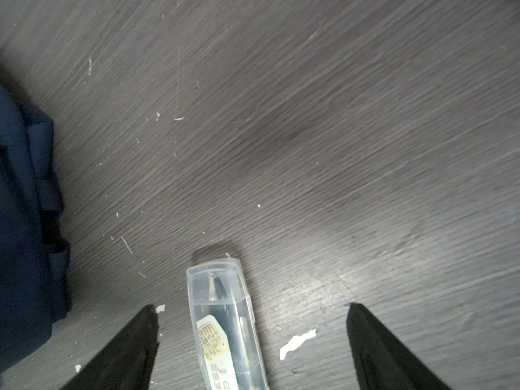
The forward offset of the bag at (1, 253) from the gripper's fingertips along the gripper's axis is 6.8 centimetres.
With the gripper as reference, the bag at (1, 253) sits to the left.
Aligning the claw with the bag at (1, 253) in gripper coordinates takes 17.9 centimetres left and 3.0 centimetres down.
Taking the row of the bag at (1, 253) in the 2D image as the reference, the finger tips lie below it.
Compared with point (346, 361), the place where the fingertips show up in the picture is higher.
